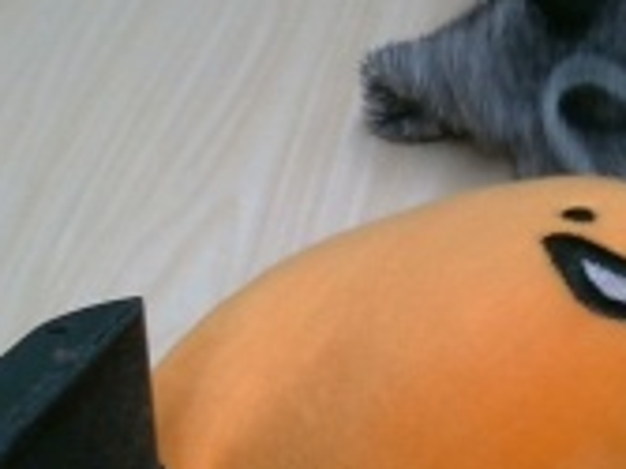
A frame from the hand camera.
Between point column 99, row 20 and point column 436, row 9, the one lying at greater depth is point column 99, row 20.
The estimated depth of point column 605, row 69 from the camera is 9.6 inches.
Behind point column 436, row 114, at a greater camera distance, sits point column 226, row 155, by 1.8 inches.
